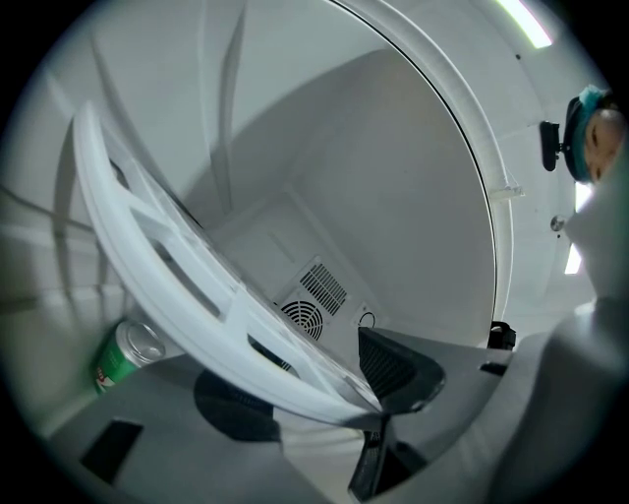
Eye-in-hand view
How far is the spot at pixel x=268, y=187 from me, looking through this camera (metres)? Roughly 0.17m.
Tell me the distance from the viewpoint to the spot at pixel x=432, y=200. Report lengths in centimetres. Roughly 10cm.
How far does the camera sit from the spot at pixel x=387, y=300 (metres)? Roughly 0.25m.
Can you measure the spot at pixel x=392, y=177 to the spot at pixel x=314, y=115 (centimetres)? Roughly 8cm.
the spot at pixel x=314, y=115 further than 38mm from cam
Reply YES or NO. YES.
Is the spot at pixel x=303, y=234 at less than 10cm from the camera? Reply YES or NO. NO.
